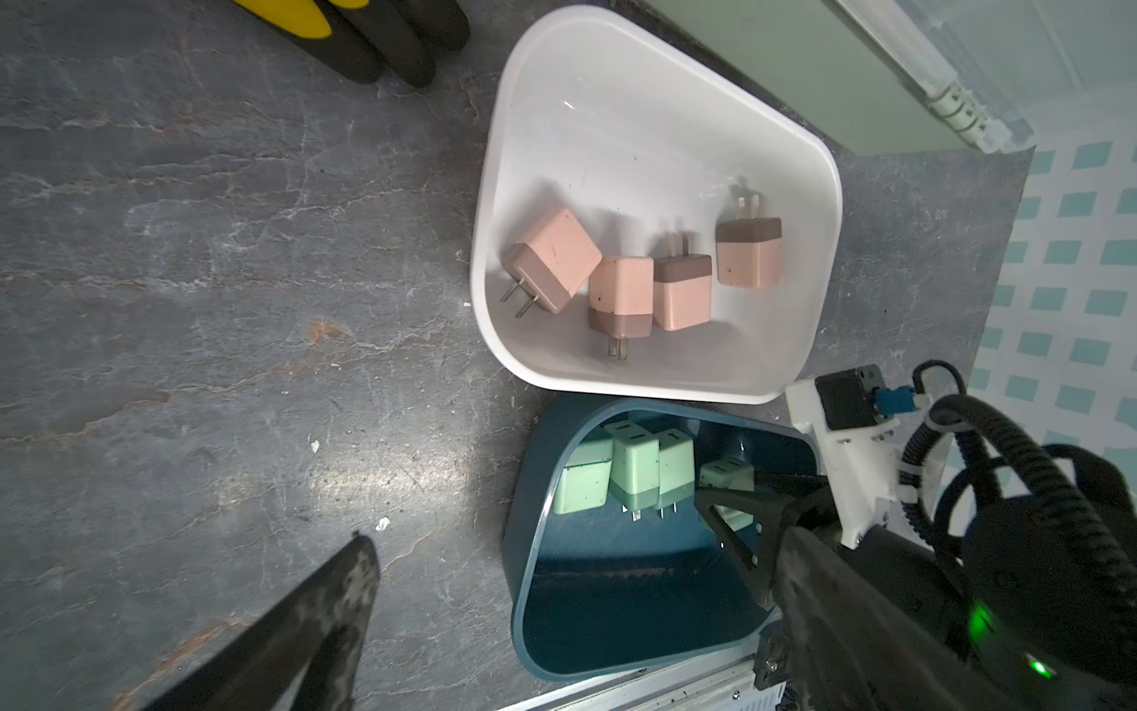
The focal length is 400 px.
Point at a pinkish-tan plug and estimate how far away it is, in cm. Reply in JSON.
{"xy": [554, 255], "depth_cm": 22.6}
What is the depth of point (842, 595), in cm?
7.3
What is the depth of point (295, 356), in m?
0.203
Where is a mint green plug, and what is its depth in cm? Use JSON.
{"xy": [633, 484], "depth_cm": 27.1}
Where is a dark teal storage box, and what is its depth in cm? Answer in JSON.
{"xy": [629, 593], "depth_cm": 30.6}
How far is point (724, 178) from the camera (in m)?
0.299
